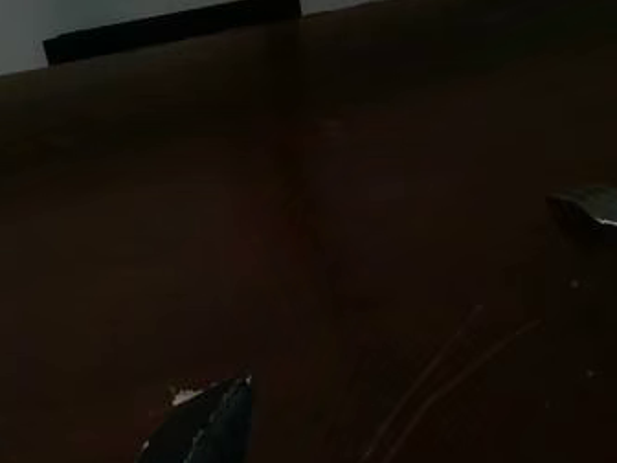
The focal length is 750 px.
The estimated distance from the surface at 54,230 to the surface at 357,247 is 17 centimetres.
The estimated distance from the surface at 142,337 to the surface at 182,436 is 25 centimetres.
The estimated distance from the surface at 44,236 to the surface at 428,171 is 22 centimetres.
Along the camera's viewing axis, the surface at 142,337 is 34 centimetres out.
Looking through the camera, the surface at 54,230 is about 44 centimetres away.
